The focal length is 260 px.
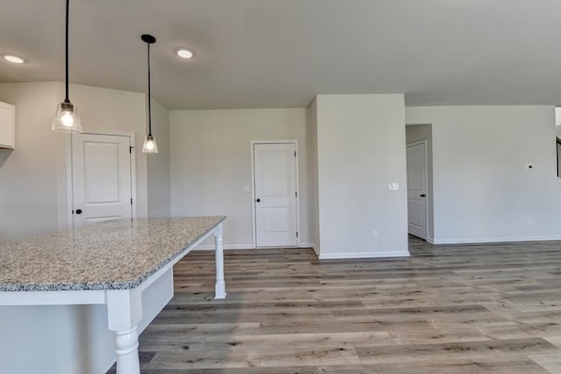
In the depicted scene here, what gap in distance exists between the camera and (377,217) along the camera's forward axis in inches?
160

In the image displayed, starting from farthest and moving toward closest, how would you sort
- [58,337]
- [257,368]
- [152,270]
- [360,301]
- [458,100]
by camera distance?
[458,100]
[360,301]
[257,368]
[58,337]
[152,270]

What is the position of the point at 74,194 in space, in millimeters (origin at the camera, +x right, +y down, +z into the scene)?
(-2675, 95, 3347)

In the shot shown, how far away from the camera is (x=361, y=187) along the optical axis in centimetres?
404

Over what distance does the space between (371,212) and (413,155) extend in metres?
2.14

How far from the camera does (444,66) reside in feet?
10.1

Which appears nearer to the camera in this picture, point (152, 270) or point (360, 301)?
point (152, 270)

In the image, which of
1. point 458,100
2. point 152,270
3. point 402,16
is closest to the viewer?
point 152,270

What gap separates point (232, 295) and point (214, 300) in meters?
0.21

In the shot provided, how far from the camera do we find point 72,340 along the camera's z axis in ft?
4.76

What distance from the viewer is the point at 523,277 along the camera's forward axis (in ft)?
10.5

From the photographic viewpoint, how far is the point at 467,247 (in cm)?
455

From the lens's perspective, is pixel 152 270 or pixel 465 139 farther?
pixel 465 139

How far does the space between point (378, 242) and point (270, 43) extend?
3.22 m

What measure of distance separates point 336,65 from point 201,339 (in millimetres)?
3028

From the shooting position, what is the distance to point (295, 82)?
11.3 feet

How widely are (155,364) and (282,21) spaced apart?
274 cm

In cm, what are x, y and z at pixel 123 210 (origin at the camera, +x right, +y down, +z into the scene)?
(-224, 33, 369)

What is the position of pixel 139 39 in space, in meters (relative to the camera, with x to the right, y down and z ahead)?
(-1.27, -1.34, 2.32)

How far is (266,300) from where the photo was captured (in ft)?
8.83

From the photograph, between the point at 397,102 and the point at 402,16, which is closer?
the point at 402,16

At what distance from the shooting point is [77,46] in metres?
2.41

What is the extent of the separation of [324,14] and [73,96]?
3.28m
